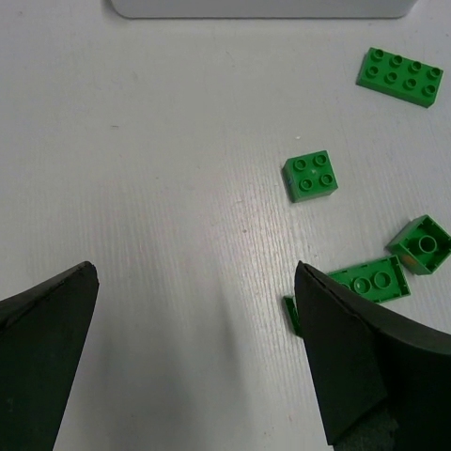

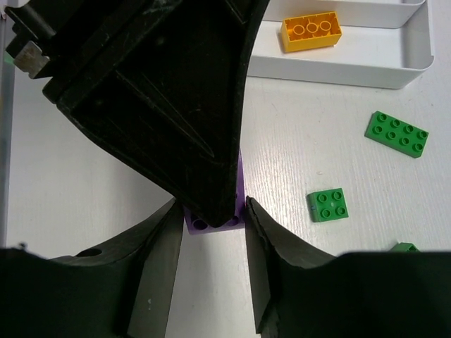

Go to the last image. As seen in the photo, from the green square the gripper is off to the left.
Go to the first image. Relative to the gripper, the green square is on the right.
